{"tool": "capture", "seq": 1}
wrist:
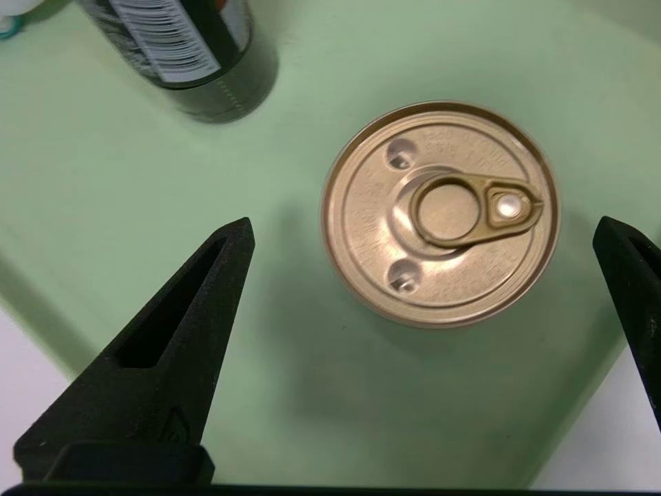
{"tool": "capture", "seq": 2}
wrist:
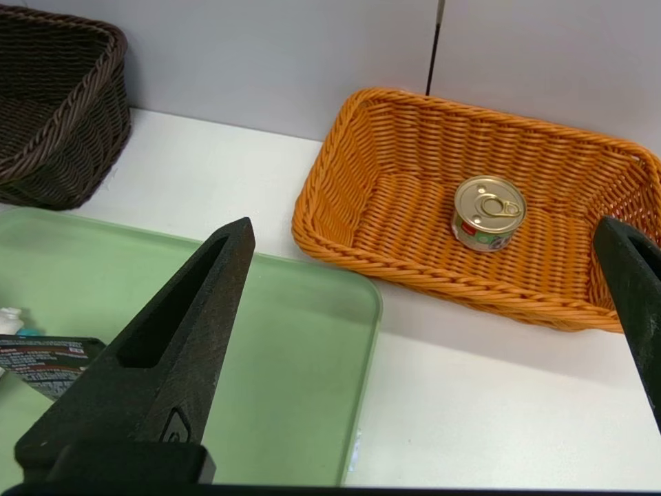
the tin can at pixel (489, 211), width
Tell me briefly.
Something like 0.065 meters.
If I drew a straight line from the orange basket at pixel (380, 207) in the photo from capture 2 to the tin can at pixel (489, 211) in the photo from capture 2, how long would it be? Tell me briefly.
About 0.108 meters apart.
